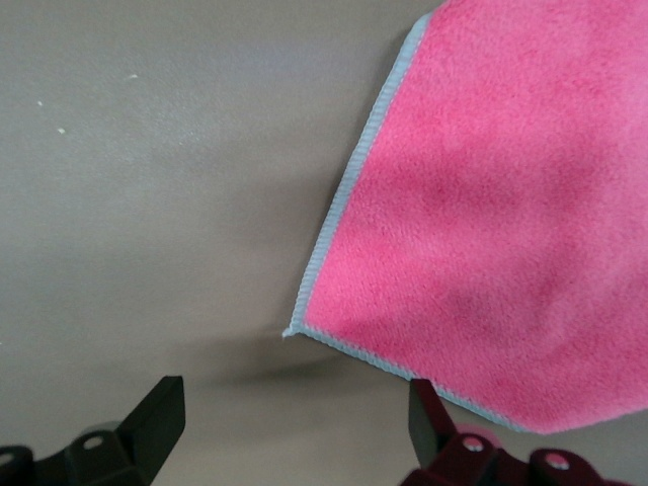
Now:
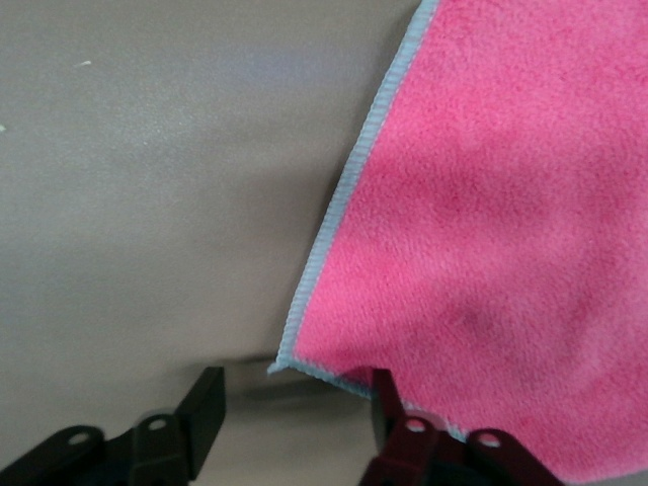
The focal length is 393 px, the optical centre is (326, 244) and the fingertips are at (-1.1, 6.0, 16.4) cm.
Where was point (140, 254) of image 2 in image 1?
[174, 237]
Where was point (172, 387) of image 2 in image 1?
[204, 359]
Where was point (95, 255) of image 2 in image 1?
[137, 238]
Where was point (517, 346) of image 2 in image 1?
[494, 317]
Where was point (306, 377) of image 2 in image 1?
[314, 342]
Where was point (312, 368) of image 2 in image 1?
[319, 334]
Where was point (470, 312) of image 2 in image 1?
[453, 287]
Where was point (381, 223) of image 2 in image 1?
[378, 211]
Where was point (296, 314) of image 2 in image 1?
[306, 288]
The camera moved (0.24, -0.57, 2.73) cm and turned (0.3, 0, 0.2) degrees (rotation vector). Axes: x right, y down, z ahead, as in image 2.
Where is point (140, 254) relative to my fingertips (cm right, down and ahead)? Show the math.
In image 1: (174, 237)
Lens distortion: small
Corrected for the turn = (174, 237) rotated by (-0.3, 0, -0.2) degrees = (174, 240)
Parallax in x = 174 - 140 = 34 px
Pixels from centre = 174 - 326 = -152 px
Depth = (focal length * move right - pixels from centre * move ahead) / parallax = (393 * 0.24 - (-152) * 2.73) / 34 = (94.32 - (-414.96)) / 34 = 509.28 / 34 = 15.0 cm
Right of the camera = (x - centre x) * depth / focal length = (140 - 326) * 15.0 / 393 = -7.1 cm
Down from the camera = (y - centre y) * depth / focal length = (254 - 244) * 15.0 / 393 = 0.4 cm
Offset = (right, down, depth) - fingertips = (-7.1, 0.4, 15.0) - (-1.1, 6.0, 16.4) = (-6.0, -5.6, -1.4) cm
Between the fingers? no
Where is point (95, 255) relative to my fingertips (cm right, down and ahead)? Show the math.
In image 1: (137, 238)
Lens distortion: small
Corrected for the turn = (137, 238) rotated by (-0.3, 0, -0.2) degrees = (137, 241)
Parallax in x = 137 - 95 = 42 px
Pixels from centre = 137 - 326 = -189 px
Depth = (focal length * move right - pixels from centre * move ahead) / parallax = (393 * 0.24 - (-189) * 2.73) / 42 = (94.32 - (-515.97)) / 42 = 610.29 / 42 = 14.5 cm
Right of the camera = (x - centre x) * depth / focal length = (95 - 326) * 14.5 / 393 = -8.5 cm
Down from the camera = (y - centre y) * depth / focal length = (255 - 244) * 14.5 / 393 = 0.4 cm
Offset = (right, down, depth) - fingertips = (-8.5, 0.4, 14.5) - (-1.1, 6.0, 16.4) = (-7.4, -5.6, -1.9) cm
Between the fingers? no
